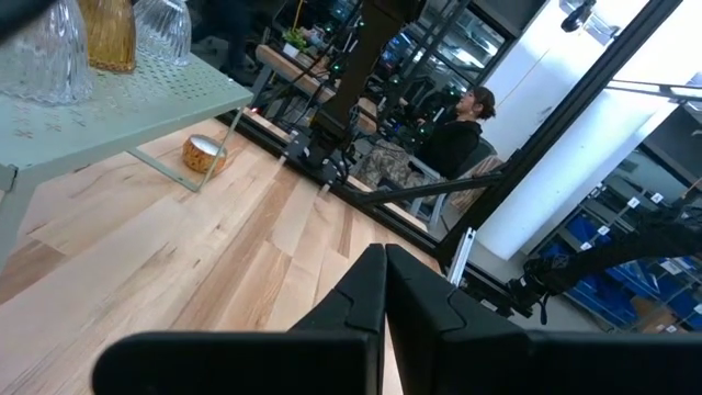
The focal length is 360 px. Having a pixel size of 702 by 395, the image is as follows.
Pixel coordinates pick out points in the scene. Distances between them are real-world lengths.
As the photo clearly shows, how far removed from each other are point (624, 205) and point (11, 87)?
5279 millimetres

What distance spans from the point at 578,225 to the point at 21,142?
5.143 m

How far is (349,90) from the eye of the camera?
64.5 centimetres

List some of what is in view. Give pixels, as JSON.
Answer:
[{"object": "person", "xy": [461, 121]}]

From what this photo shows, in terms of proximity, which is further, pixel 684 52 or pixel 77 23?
pixel 684 52

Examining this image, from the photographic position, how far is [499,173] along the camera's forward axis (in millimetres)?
760

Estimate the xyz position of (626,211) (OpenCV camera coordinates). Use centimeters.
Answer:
(327.2, 12.3, 420.2)

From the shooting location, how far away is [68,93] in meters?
0.213

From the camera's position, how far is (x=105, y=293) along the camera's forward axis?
301 millimetres

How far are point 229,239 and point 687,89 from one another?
156.71 inches

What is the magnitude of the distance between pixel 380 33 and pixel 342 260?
0.364m

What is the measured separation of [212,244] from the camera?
16.84 inches

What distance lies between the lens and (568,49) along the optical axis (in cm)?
365.8

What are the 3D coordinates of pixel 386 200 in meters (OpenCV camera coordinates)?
(0.076, -0.002, 0.825)

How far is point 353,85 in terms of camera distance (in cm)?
63.3

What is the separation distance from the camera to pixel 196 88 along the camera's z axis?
34.5 centimetres

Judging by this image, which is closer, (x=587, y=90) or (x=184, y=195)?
(x=184, y=195)

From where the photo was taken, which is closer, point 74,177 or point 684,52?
point 74,177
